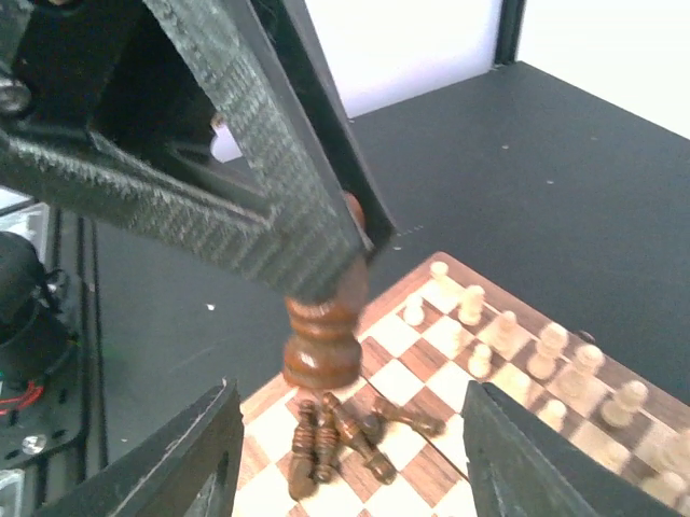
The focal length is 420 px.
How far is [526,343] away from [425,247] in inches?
5.93

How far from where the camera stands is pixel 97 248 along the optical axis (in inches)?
20.07

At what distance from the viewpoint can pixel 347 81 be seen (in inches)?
27.01

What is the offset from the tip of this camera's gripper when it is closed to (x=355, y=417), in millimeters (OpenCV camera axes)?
(7, 74, 190)

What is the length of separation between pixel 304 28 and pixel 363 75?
25.51 inches

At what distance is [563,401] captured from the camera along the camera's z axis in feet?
0.961

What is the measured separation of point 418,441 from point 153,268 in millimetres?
342

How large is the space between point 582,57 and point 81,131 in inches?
29.84

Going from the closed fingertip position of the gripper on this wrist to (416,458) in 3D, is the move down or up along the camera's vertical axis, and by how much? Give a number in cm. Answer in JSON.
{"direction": "down", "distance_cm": 9.9}

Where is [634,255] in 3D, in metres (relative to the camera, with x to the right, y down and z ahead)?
(0.283, -0.004, 0.402)

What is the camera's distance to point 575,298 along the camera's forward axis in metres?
0.377

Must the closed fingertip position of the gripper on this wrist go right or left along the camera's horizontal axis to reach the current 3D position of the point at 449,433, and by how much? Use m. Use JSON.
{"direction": "right", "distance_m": 0.071}

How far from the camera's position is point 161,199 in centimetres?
7.2

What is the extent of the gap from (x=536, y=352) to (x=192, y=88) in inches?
11.38

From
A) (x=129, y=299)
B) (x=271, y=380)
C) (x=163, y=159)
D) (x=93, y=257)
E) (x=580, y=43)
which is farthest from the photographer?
(x=580, y=43)

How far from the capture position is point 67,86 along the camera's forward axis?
0.249 ft

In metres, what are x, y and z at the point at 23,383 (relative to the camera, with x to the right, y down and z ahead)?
(-0.276, 0.108, 0.363)

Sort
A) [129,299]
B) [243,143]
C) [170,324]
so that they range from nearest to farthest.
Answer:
1. [243,143]
2. [170,324]
3. [129,299]

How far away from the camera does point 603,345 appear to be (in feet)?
1.126

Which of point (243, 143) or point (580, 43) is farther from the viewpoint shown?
point (580, 43)

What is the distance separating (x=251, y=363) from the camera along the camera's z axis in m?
0.372

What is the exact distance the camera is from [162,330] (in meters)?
0.411

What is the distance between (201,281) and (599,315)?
38.4 cm

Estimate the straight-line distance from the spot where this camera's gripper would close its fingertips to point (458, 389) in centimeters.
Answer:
23.6

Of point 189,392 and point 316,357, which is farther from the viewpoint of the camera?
point 189,392

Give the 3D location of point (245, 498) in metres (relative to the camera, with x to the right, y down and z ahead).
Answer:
(-0.063, 0.158, 0.276)
